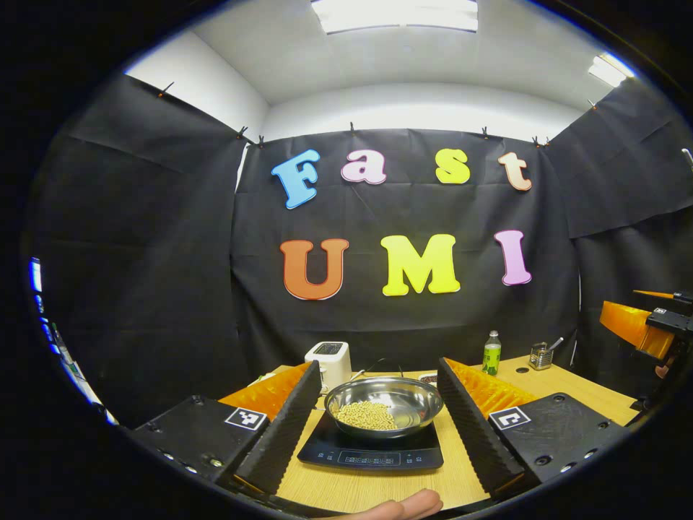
The camera's distance to the green bottle located at x=492, y=354 comes out to 599 millimeters.
The white toaster located at x=330, y=361 lies at roughly 637 millimeters from the camera.
The camera sees the steel pot located at x=384, y=404 at a depth of 453 millimeters.
Between the spot at pixel x=504, y=230 and the utensil located at x=540, y=355, the one that comes first in depth is the utensil located at x=540, y=355.
The camera is separated from the spot at pixel x=473, y=137 by 1023 millimeters.
The camera's distance to the spot at pixel x=550, y=321 comes out to 767 millimeters.
The camera depth at the spot at pixel x=504, y=258 is 888 millimeters.
